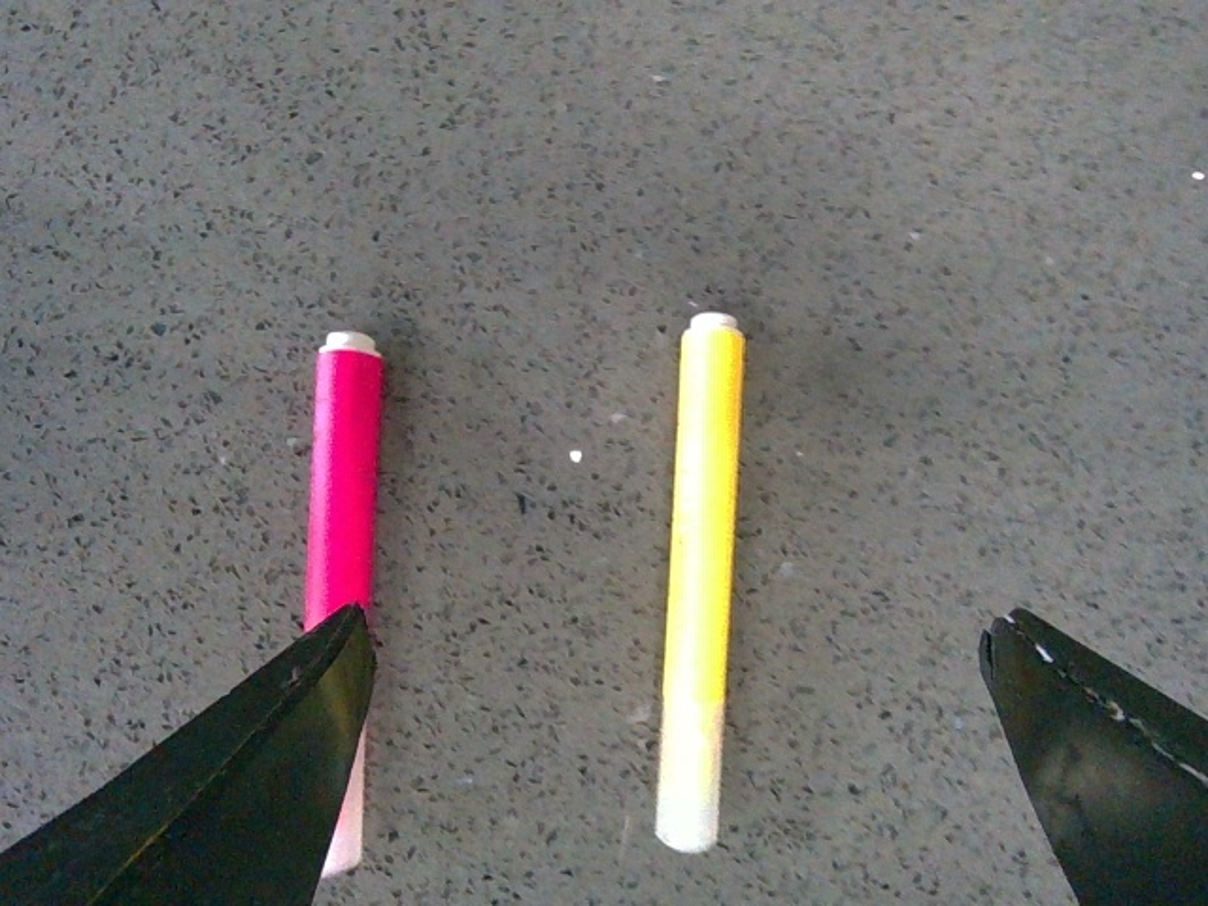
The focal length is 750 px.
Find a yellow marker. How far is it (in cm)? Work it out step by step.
Pixel: (710, 357)
Edge pixels: (685, 852), (715, 315)
Apparent size = sqrt((715 - 685)^2 + (852 - 315)^2) = 538 px
True size ≈ 13.3 cm
Depth = focal length * true size / apparent size = 750 * 13.3 / 538 = 18.5 cm
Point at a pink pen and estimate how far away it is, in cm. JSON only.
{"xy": [350, 369], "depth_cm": 18.7}
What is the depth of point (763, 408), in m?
0.196
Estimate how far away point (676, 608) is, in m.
0.185
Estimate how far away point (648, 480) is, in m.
0.195
